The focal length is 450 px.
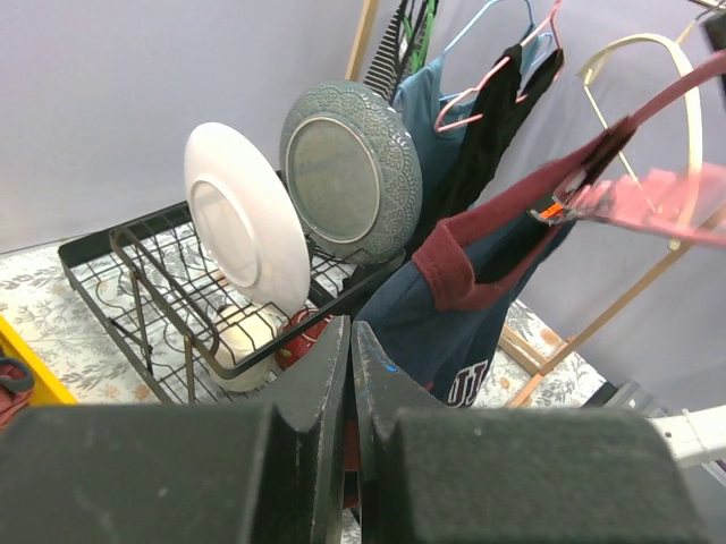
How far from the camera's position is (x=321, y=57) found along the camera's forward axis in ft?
2.780

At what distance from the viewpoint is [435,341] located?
269mm

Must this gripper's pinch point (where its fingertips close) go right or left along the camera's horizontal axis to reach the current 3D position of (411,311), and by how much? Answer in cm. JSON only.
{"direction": "right", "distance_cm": 3.4}

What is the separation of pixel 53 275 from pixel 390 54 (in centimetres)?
62.7

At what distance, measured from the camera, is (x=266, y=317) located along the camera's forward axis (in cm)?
42.8

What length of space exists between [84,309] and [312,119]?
0.457 m

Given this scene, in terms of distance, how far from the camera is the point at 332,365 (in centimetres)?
9.7

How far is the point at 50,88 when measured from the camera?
60.7cm

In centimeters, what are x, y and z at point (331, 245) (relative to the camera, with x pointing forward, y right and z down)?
(55.1, -2.7, -3.8)

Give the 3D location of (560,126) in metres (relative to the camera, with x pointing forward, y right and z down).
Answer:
(0.786, 0.368, -0.267)

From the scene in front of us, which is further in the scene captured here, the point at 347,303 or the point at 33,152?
the point at 33,152

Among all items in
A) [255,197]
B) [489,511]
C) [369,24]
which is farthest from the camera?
[369,24]

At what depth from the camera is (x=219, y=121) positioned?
0.806m

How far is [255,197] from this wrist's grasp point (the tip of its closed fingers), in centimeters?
24.7

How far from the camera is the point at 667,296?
2.431 feet

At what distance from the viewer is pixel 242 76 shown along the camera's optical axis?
77.3cm

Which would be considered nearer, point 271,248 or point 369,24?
point 271,248

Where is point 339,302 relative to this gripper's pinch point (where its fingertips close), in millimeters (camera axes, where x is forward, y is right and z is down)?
(321, -14, 9)

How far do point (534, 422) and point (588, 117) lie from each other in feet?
2.818

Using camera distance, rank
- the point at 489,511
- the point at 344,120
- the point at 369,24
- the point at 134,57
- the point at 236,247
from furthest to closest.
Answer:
1. the point at 369,24
2. the point at 134,57
3. the point at 344,120
4. the point at 236,247
5. the point at 489,511

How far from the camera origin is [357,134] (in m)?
0.453

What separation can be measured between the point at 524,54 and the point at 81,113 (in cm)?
66.8

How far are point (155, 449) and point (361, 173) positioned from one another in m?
0.453

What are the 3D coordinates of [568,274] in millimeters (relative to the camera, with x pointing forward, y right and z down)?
(860, 417, -3)

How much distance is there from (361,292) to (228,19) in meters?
0.508

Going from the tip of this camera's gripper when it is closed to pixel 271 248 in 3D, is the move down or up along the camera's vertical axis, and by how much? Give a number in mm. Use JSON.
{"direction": "up", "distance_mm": 42}

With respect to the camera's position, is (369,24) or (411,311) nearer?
(411,311)
